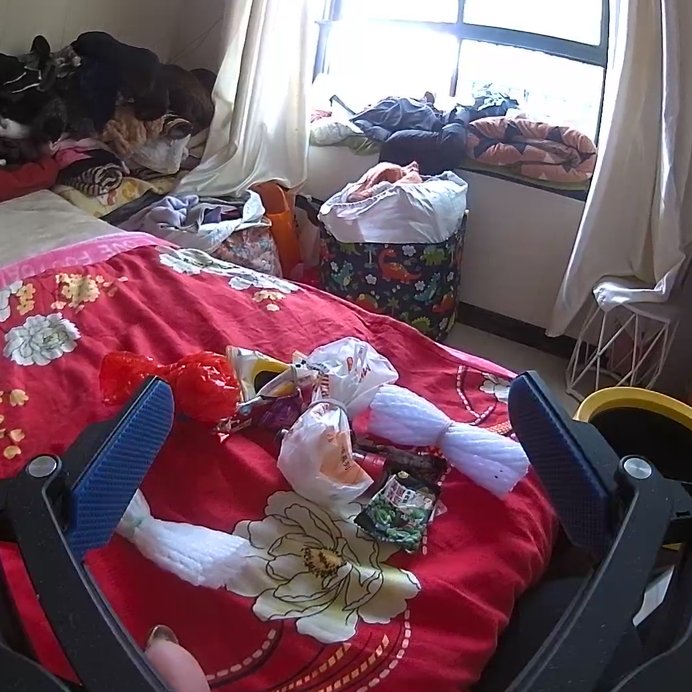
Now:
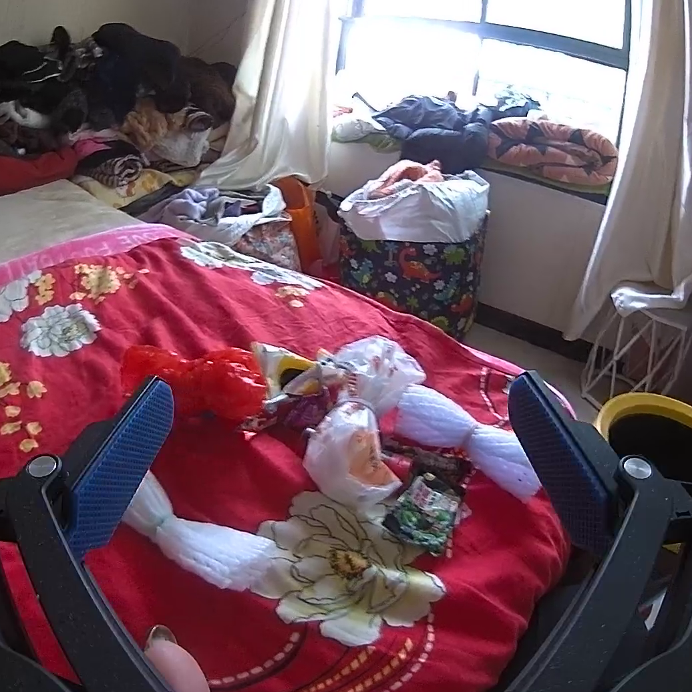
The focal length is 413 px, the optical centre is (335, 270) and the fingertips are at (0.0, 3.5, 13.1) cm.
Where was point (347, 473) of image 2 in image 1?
[318, 473]
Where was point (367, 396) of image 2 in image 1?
[339, 396]
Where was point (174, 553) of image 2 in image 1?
[150, 552]
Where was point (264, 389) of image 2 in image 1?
[237, 392]
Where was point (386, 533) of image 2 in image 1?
[360, 531]
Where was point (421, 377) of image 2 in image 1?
[394, 376]
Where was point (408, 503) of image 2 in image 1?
[382, 501]
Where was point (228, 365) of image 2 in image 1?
[201, 368]
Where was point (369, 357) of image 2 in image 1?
[341, 358]
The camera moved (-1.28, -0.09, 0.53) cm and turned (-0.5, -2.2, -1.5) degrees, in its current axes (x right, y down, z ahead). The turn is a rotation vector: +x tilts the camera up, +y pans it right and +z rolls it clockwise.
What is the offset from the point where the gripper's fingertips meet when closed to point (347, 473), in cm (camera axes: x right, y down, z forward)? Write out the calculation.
Same point in image 1: (318, 473)
Lens distortion: too large to triangulate
Estimated depth: about 24.5 cm
Right of the camera: about 0.8 cm
Down from the camera: about 13.3 cm
Offset = (right, down, depth) - fingertips = (0.8, 13.3, 24.5) - (0.0, 3.5, 13.1) = (0.8, 9.8, 11.4) cm
Between the fingers? no
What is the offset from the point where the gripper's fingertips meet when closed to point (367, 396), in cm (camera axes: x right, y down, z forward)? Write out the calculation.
Same point in image 1: (339, 396)
Lens distortion: too large to triangulate
Estimated depth: about 32.5 cm
Right of the camera: about 2.6 cm
Down from the camera: about 10.3 cm
Offset = (right, down, depth) - fingertips = (2.6, 10.3, 32.5) - (0.0, 3.5, 13.1) = (2.6, 6.8, 19.4) cm
Between the fingers? no
